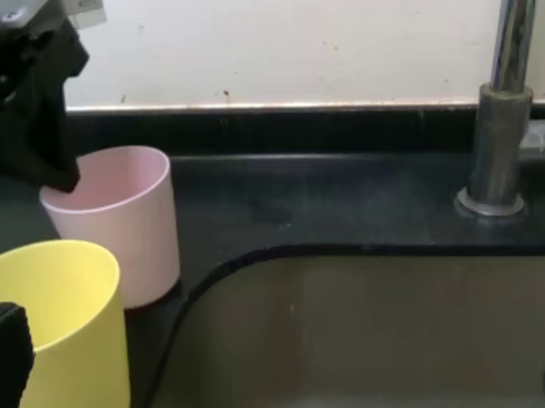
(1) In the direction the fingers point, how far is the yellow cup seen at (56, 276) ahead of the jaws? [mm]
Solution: Around 140 mm.
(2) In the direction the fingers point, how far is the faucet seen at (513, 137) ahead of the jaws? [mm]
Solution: Around 287 mm.
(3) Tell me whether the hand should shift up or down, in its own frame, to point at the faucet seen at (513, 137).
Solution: Down.
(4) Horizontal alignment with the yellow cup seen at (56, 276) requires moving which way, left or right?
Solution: Left.
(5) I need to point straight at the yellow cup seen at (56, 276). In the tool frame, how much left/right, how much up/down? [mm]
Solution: Left 122 mm / down 107 mm.
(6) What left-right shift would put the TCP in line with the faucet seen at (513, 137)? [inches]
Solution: Right 6.3 in.
